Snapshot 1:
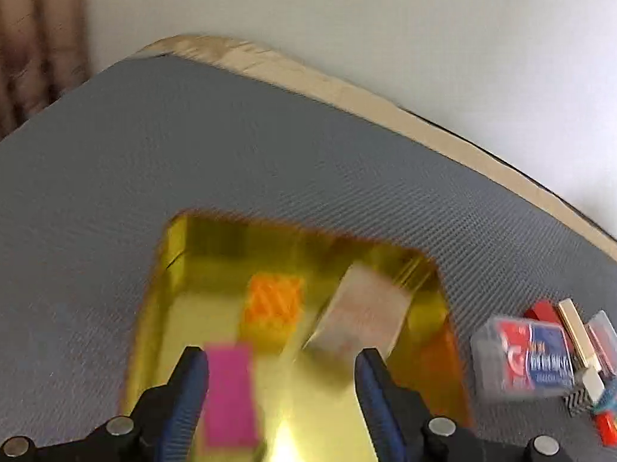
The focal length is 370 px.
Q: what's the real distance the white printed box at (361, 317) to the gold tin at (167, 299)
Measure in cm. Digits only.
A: 12.3
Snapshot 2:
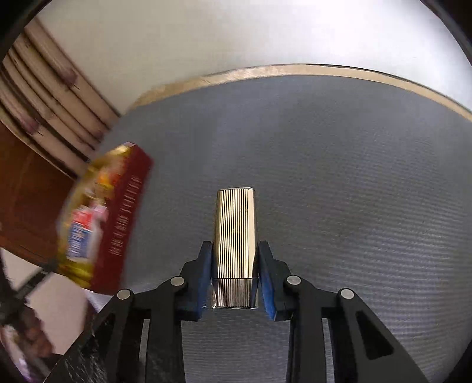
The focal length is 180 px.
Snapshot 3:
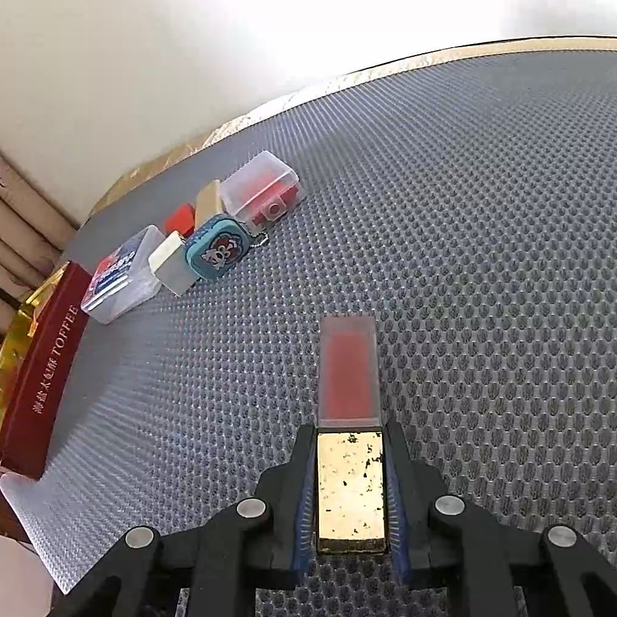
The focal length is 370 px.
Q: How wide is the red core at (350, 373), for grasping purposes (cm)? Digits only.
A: 1.6
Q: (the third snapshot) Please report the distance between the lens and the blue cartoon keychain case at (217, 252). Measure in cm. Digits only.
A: 24.7
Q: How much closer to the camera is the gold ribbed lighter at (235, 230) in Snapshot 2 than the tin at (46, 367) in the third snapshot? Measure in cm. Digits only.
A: 17.1
